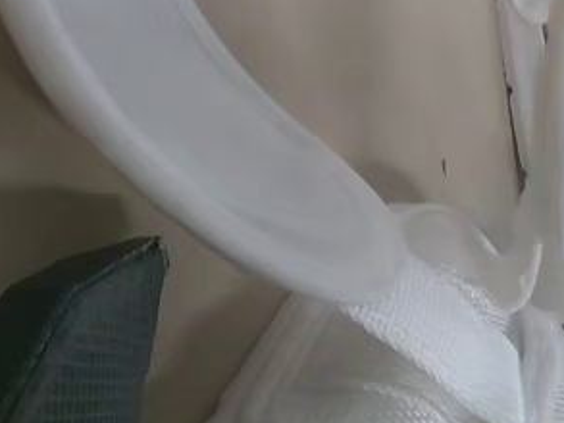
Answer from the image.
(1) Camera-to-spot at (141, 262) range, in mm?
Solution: Somewhere near 84mm.
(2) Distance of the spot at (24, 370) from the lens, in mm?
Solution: The spot at (24, 370) sits about 66mm away.
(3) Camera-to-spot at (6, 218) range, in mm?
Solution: Approximately 90mm.
